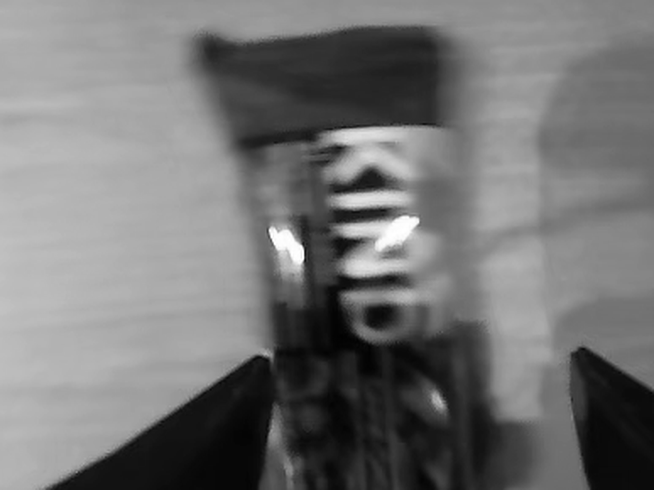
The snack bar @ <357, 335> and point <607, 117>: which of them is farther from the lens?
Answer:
point <607, 117>
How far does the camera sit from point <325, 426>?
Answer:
14.1 centimetres
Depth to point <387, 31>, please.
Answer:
15.7 centimetres
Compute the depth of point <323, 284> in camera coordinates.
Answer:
13.9 centimetres
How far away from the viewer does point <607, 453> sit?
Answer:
11.0 centimetres
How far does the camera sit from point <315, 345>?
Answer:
13.8 centimetres
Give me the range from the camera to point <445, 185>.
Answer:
15.9 centimetres
